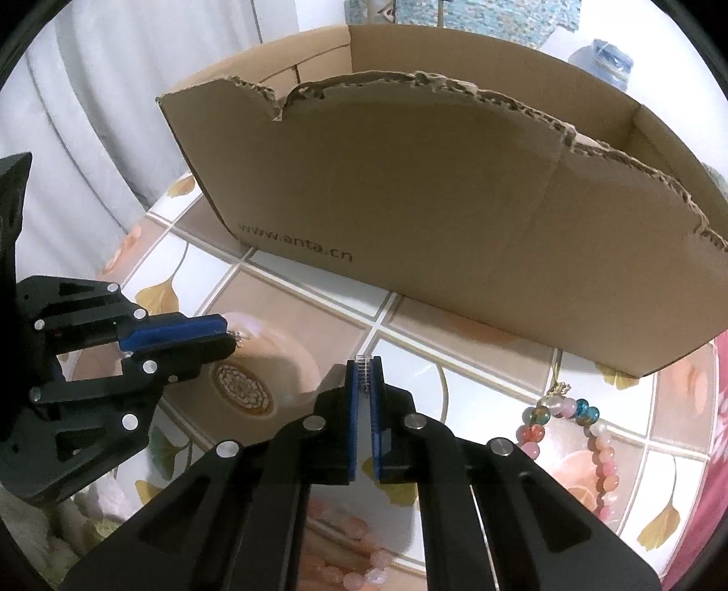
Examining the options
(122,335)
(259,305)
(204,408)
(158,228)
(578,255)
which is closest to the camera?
(578,255)

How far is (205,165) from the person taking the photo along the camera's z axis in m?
0.113

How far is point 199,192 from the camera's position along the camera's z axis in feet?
0.713

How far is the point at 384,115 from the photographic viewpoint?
0.063 metres

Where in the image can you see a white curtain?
(82, 113)

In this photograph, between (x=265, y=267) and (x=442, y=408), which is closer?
(x=442, y=408)

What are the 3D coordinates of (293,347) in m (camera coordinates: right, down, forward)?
(-0.035, 0.024, 0.141)

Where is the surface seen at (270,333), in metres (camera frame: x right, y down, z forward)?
(-0.048, 0.018, 0.145)

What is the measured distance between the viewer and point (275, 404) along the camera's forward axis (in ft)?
0.414

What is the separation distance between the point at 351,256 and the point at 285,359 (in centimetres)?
6.2

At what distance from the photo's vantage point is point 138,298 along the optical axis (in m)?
0.164

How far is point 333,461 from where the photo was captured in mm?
68

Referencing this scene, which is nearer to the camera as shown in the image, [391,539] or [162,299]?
[391,539]

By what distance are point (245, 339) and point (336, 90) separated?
12.8 centimetres

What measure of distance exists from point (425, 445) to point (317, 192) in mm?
97

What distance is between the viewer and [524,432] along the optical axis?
0.109 m

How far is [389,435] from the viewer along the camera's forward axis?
0.251 feet

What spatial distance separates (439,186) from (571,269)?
0.187ft
